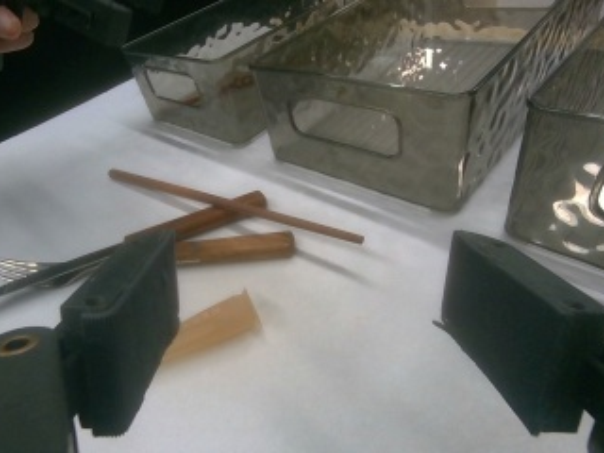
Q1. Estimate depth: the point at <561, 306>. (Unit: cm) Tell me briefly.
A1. It's roughly 6.9 centimetres from the lens.

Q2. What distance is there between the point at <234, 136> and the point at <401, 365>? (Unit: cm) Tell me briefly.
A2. roughly 23.7 centimetres

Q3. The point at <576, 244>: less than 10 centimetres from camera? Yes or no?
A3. no

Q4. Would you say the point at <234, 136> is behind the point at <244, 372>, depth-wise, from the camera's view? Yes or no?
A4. yes

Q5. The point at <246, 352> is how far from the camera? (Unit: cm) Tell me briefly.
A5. Depth: 20.1 centimetres.

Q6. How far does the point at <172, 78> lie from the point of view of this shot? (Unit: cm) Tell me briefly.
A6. Its depth is about 35.3 centimetres.

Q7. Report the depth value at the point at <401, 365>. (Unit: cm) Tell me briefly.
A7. Somewhere near 18.4 centimetres.

